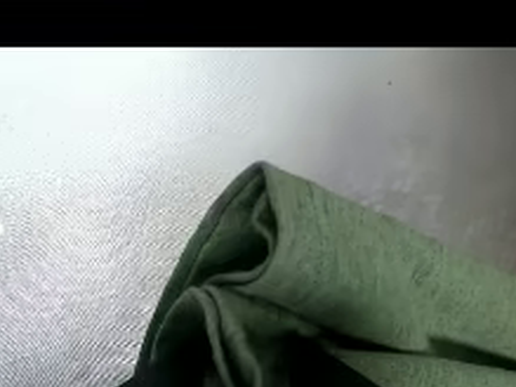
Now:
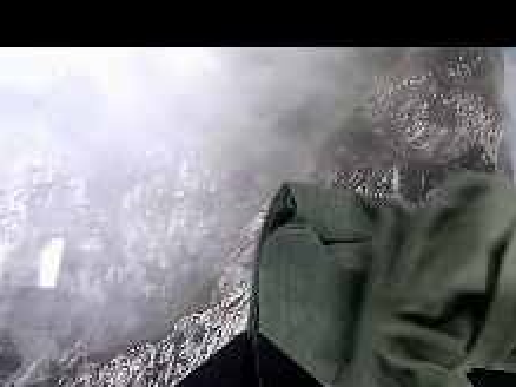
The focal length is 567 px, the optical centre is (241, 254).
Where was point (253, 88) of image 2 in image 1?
out of view
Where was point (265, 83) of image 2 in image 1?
out of view
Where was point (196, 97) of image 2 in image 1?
out of view
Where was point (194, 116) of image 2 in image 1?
out of view
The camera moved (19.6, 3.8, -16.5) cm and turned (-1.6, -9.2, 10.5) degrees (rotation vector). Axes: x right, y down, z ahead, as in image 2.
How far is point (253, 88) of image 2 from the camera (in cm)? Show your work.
Same point in image 1: out of view, so can't triangulate
Depth ≈ 38.3 cm
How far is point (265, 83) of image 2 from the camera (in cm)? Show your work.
Same point in image 1: out of view, so can't triangulate
Depth ≈ 38.5 cm
